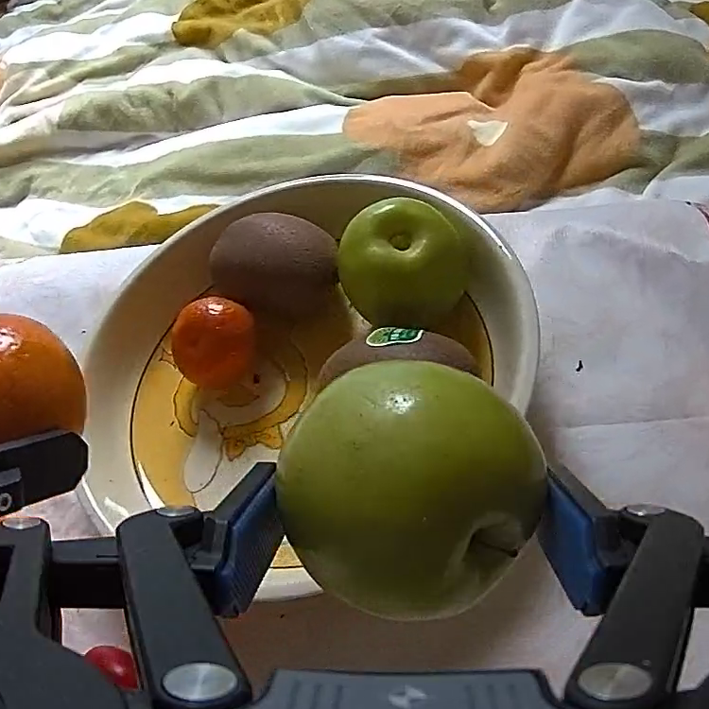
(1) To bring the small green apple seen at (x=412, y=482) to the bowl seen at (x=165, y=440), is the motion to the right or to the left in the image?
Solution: left
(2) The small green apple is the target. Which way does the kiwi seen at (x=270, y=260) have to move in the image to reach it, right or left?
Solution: right
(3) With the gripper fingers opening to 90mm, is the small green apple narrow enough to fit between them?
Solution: yes
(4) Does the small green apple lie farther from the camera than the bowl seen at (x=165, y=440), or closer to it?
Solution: closer
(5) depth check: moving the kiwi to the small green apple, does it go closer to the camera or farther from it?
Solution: closer
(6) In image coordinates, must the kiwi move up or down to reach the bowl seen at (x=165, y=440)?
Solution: down
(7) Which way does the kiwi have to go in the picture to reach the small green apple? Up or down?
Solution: down
